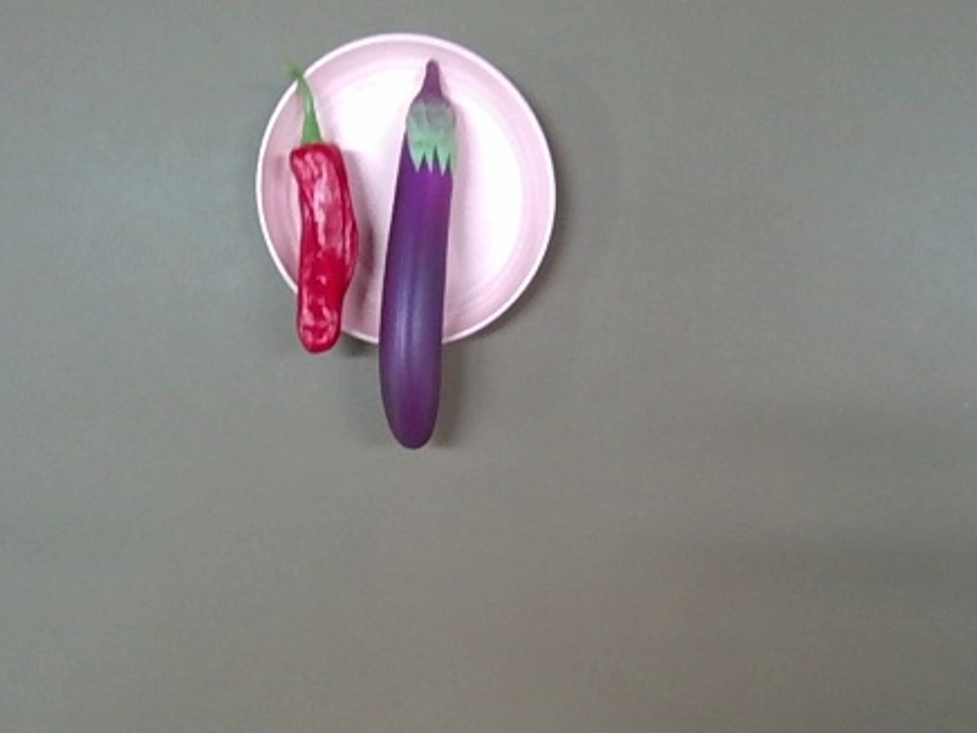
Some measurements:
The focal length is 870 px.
the eggplant grip opening ... 3.8 centimetres.
the red chili pepper range from camera ... 55.2 centimetres.
the eggplant estimated length ... 25.1 centimetres.
the eggplant range from camera ... 55.4 centimetres.
